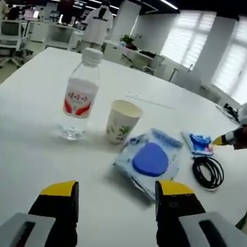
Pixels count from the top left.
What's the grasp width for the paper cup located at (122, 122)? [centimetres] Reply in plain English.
The true width of the paper cup located at (122, 122) is 6 cm.
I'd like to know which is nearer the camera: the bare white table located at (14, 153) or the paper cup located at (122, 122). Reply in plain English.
Out of the bare white table located at (14, 153) and the paper cup located at (122, 122), closest to the camera is the bare white table.
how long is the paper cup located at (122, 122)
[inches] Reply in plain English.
The longest side of the paper cup located at (122, 122) is approximately 4 in.
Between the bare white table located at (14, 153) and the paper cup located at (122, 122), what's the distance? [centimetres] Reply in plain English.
distance from the bare white table located at (14, 153) to the paper cup located at (122, 122) is roughly 21 cm
